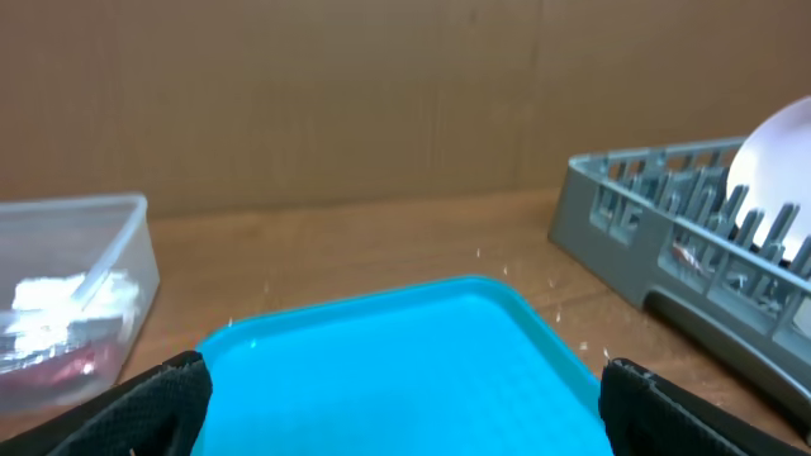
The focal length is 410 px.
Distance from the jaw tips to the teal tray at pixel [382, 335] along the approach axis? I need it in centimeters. 22.6 centimeters
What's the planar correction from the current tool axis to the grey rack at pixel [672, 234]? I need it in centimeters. 24.7 centimeters right, 9.9 centimeters down
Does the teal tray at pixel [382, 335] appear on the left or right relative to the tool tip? Left
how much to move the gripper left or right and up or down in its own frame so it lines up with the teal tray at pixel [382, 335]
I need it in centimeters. 2.3 centimeters left, 18.1 centimeters down
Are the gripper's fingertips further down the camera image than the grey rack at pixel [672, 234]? Yes
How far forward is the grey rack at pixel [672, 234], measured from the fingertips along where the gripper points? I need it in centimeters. 26.9 centimeters
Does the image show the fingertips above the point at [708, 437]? Yes
